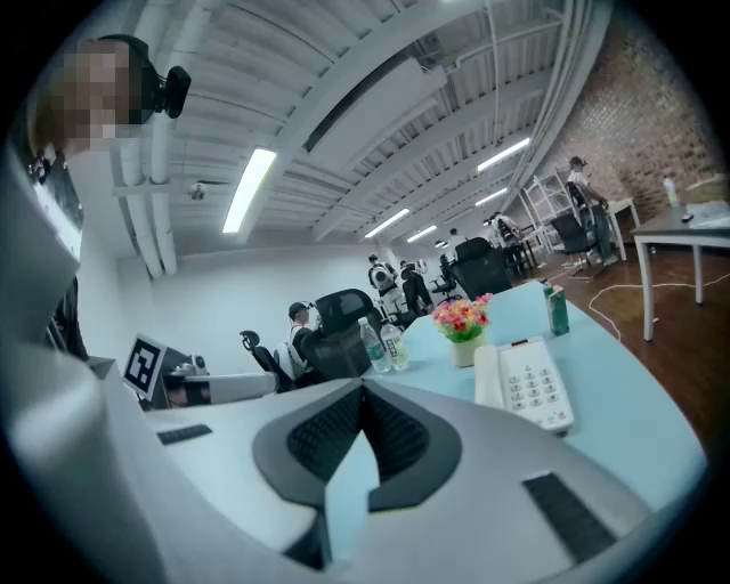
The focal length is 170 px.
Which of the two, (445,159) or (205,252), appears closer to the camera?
(205,252)

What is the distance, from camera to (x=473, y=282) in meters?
1.34

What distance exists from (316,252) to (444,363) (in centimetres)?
356.5

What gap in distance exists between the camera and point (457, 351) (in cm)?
44.9

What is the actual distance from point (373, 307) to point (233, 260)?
8.821ft

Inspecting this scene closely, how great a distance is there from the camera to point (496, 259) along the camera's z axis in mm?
1275

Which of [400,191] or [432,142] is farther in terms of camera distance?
[400,191]

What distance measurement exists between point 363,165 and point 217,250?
105.86 inches

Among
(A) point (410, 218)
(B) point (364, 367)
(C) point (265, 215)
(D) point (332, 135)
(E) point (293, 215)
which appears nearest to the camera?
(B) point (364, 367)

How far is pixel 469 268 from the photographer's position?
1361mm

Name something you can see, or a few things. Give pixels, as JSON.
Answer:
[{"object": "telephone", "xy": [527, 384]}]

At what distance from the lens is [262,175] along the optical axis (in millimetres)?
1258

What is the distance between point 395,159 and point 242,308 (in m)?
3.35

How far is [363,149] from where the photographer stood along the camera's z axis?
1.69 metres

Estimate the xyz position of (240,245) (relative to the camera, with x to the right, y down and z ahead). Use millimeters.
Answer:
(-2135, -772, 2515)

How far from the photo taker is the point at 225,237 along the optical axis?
2320mm

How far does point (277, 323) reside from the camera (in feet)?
8.58

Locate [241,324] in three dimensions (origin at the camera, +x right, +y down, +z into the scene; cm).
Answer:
(-184.8, 49.7, 222.2)
